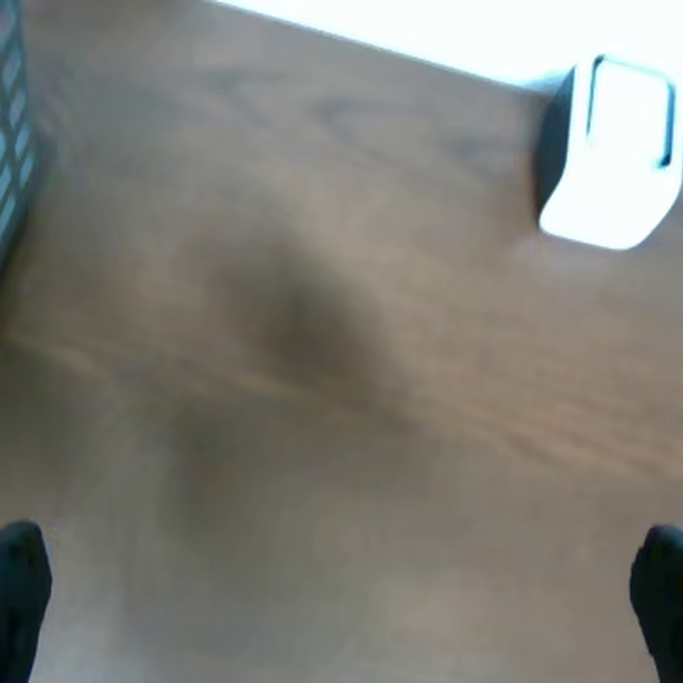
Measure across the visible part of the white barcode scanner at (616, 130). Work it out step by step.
Actual span: about 13.3 cm
Edges: (589, 244), (633, 65)
Span in the image = sqrt((633 - 589)^2 + (244 - 65)^2) = 184 px
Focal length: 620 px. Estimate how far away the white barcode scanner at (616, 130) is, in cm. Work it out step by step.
Distance from the camera = focal length * actual span / span in the image = 620 * 13.3 / 184 = 44.8 cm
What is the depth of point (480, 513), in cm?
36.7
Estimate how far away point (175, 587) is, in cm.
31.2
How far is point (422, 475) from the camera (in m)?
0.37
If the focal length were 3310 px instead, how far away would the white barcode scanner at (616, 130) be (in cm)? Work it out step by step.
Distance from the camera = focal length * actual span / span in the image = 3310 * 13.3 / 184 = 239.3 cm
